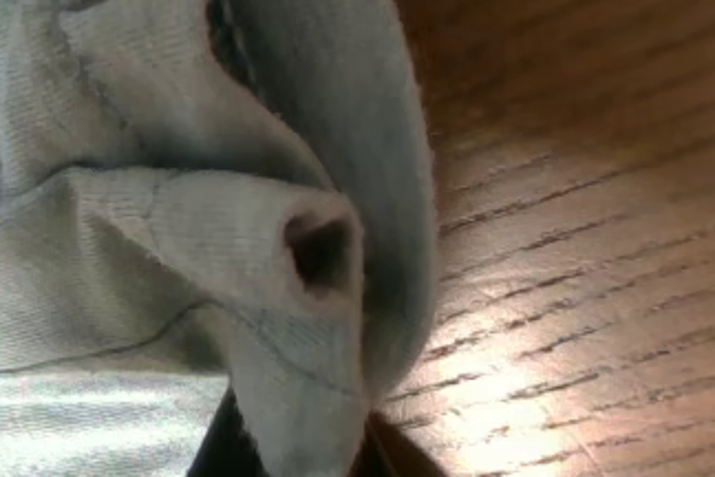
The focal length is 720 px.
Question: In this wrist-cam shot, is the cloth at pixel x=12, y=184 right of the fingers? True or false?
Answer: False.

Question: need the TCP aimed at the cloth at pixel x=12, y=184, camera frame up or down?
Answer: Up.

